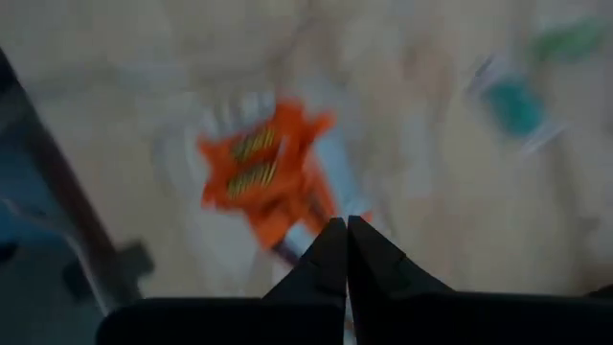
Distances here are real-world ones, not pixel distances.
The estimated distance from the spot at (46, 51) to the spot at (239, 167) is 14.6 centimetres.
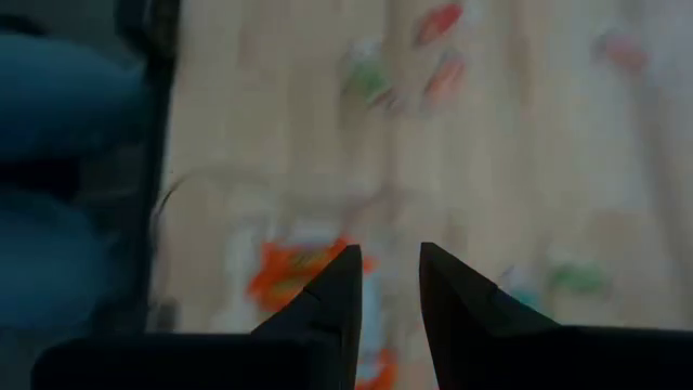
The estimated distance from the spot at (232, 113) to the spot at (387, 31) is 16.7 centimetres.
